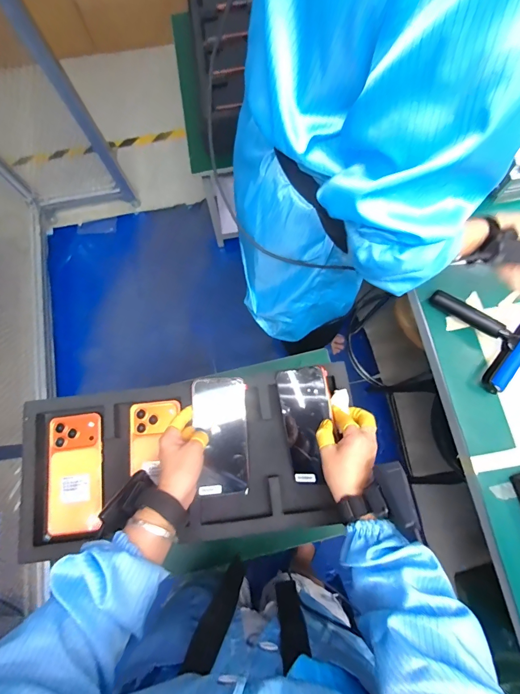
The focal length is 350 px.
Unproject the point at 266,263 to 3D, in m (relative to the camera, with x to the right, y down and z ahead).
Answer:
(0.013, -0.153, 0.634)

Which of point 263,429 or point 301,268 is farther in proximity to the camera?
point 301,268

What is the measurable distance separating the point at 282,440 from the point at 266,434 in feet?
0.079

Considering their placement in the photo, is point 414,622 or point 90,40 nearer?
point 414,622

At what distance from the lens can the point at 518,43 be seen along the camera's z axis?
0.200 meters

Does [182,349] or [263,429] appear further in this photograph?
[182,349]

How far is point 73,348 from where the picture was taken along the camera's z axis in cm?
134.6

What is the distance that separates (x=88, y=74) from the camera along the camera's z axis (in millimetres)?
1540

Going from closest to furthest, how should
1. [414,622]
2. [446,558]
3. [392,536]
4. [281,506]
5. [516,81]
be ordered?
[516,81] < [414,622] < [392,536] < [281,506] < [446,558]

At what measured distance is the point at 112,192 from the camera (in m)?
1.406

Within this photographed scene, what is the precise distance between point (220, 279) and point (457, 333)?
3.054 feet

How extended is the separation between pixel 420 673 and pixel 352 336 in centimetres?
110.1

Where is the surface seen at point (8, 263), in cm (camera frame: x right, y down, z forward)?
(-100.6, -33.5, 138.2)

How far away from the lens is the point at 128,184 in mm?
1410

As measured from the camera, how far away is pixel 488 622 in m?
1.010

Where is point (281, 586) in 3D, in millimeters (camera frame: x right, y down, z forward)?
(34, 379, 549)

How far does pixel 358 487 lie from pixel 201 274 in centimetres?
111.4

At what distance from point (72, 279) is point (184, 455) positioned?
1264 millimetres

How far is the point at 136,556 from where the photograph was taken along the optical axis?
34.1cm

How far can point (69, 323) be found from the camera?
1.370 m

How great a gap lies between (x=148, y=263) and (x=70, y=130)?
2.575 feet

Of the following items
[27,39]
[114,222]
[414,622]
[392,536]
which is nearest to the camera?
[414,622]

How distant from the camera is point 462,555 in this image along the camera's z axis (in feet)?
3.782
